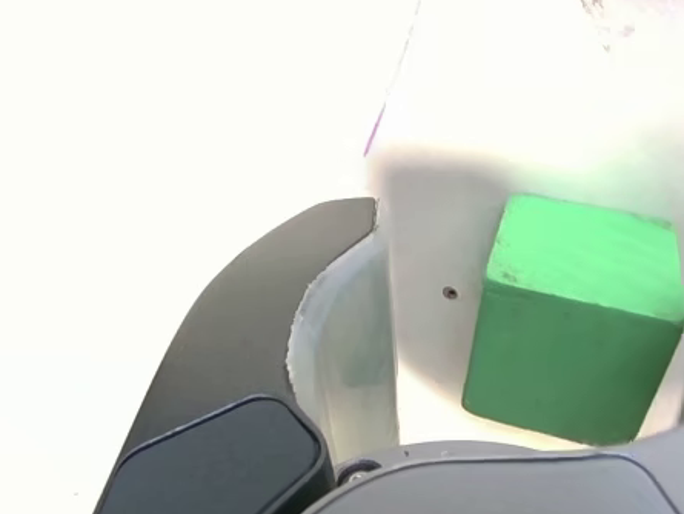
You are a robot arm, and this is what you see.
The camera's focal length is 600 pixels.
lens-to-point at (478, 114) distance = 5.7 inches
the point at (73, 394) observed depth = 11.2 inches
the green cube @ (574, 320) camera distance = 4.8 inches
